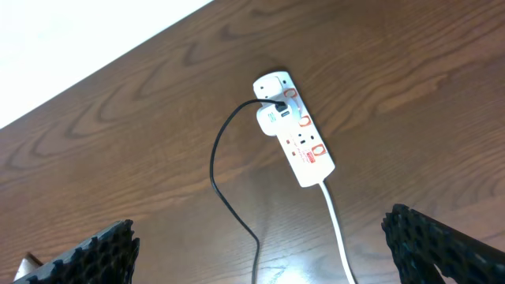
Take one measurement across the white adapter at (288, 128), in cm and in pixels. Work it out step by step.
Actual size ≈ 20.6 cm
Endpoints: (262, 76), (317, 183)
Apparent size = √((317 - 262)² + (183 - 76)²) = 120 px
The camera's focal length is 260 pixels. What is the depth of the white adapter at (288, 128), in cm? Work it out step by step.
Distance from the camera = focal length · actual size / apparent size = 260 · 20.6 / 120 = 44.6 cm
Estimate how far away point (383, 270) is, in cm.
40.9
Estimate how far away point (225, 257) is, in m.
0.474
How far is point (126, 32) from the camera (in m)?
0.513
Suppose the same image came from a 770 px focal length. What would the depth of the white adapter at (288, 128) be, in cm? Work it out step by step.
Distance from the camera = focal length · actual size / apparent size = 770 · 20.6 / 120 = 132.2 cm
